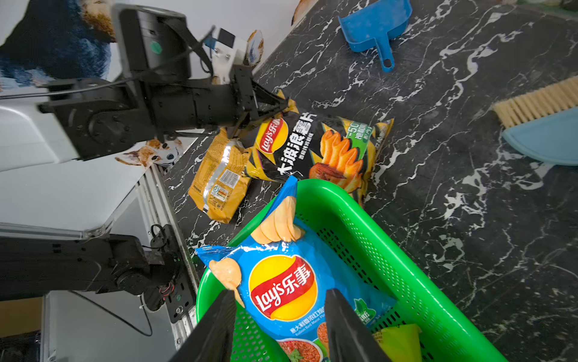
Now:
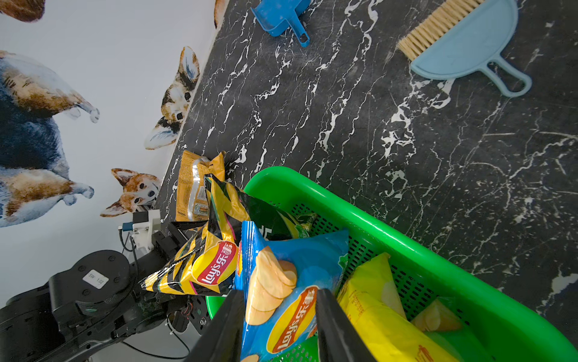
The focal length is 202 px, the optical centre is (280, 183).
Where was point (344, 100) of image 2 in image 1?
[413, 141]
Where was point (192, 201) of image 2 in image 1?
[213, 180]
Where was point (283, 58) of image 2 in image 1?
[356, 75]
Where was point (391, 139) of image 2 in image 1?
[457, 201]
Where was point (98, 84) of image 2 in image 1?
hidden
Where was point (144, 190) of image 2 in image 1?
[165, 150]
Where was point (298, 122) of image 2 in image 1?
hidden
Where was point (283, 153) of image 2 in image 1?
hidden
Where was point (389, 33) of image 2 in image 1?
[486, 91]
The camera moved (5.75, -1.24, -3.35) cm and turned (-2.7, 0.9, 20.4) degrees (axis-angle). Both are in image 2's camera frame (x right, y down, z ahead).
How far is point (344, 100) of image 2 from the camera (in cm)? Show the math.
Same point in image 1: (413, 141)
Lens distortion: small, but non-square pixels can throw off triangulation
Depth by eye ≈ 35.6 cm
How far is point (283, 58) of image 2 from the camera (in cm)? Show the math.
Same point in image 1: (356, 75)
Lens distortion: small, but non-square pixels can throw off triangulation
Depth by eye ≈ 42.8 cm
